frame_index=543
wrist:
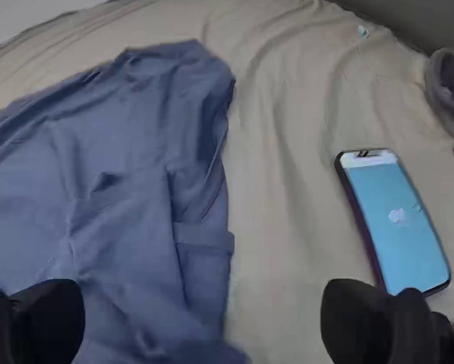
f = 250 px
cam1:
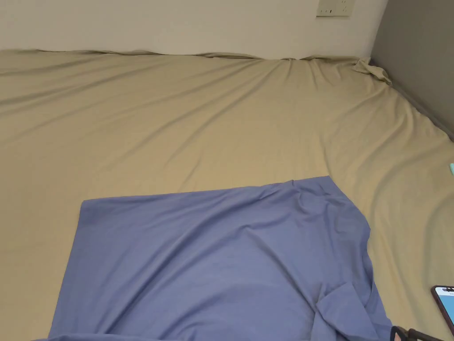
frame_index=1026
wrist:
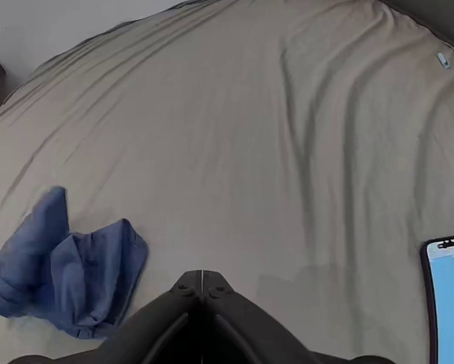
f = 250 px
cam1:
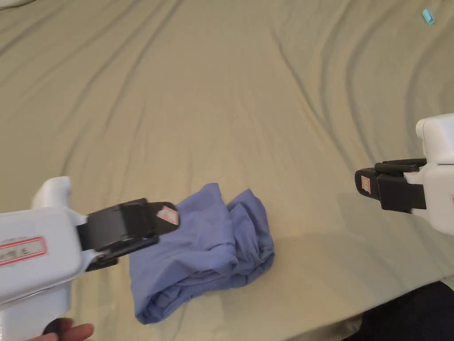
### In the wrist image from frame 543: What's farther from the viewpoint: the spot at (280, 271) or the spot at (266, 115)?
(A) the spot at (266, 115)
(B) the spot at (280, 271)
A

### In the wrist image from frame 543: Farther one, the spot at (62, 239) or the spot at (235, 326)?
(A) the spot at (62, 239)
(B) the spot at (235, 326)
A

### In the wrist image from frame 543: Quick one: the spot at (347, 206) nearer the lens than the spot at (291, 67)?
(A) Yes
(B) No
A

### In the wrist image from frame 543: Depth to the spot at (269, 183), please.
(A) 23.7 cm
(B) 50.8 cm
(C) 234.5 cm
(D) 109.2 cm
A

